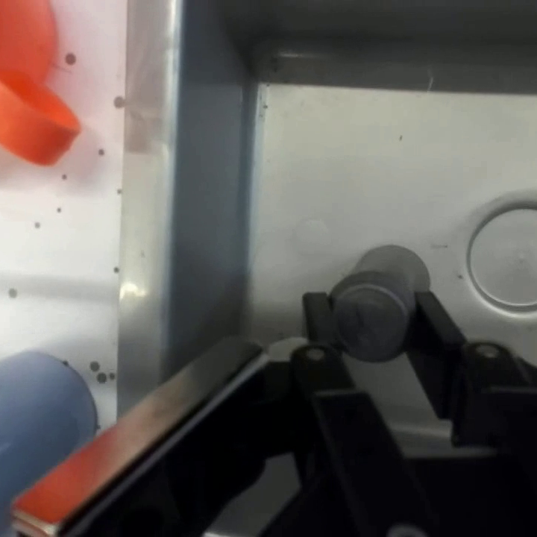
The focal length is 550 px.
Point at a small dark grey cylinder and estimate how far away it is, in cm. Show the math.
Position in the image: (371, 297)
Edges: (337, 284), (411, 316)
Apparent span = sqrt((411 - 337)^2 + (316 - 284)^2) = 81 px
Physical span: about 2.4 cm
Distance = focal length * physical span / apparent span = 550 * 2.4 / 81 = 16.3 cm
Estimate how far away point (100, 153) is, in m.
0.16
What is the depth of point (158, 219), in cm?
15.3
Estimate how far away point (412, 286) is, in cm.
17.3
